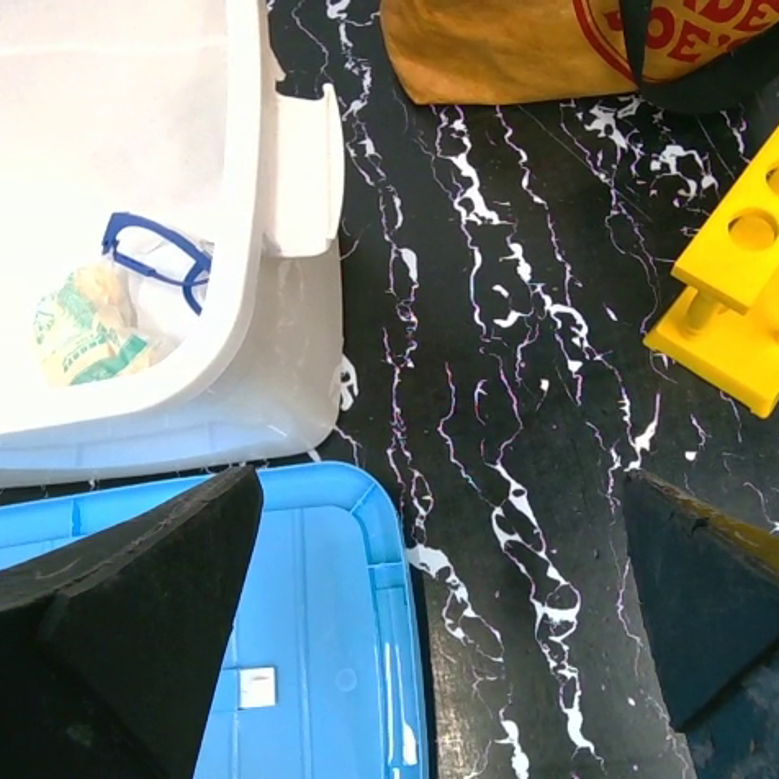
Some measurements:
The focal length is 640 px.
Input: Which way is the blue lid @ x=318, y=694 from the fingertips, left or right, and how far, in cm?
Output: left: 6.7 centimeters
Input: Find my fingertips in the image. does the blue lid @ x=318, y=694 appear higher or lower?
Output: lower
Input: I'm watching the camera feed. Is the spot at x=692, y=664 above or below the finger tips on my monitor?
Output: below
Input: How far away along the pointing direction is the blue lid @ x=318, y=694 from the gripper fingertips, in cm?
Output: around 1.8 centimeters
